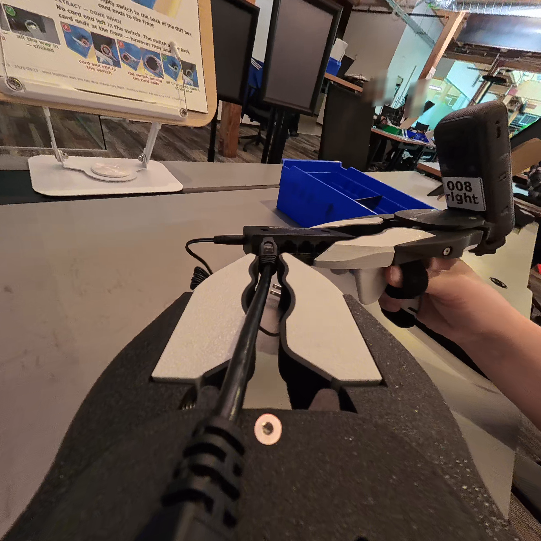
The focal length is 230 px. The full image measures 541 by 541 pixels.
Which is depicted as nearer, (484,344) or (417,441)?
(417,441)

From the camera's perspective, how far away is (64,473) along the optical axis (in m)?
0.05

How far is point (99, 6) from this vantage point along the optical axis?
0.28 meters

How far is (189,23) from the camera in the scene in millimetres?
350

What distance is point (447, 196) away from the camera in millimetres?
215

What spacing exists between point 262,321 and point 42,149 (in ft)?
9.37

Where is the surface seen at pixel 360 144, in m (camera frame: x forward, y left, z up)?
(1.355, -0.538, 0.749)

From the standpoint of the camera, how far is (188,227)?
0.37 m

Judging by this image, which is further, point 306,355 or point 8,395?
point 8,395

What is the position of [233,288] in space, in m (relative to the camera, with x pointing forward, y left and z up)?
(0.097, 0.016, -0.008)

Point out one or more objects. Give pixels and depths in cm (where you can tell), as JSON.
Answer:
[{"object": "switch", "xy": [292, 234], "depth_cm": 16.9}, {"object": "white document stand", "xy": [102, 175], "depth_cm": 41.2}, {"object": "plug", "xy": [268, 248], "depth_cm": 14.1}, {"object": "black ethernet cord", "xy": [252, 336]}]

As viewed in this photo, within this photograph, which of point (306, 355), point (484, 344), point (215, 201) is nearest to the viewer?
point (306, 355)

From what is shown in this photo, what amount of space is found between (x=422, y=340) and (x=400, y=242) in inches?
8.57

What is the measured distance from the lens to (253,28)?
2.901 feet

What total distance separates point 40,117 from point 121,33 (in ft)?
11.79

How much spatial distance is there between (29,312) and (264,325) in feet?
0.73

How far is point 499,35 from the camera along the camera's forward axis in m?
4.06

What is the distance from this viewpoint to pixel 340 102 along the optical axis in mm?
1139
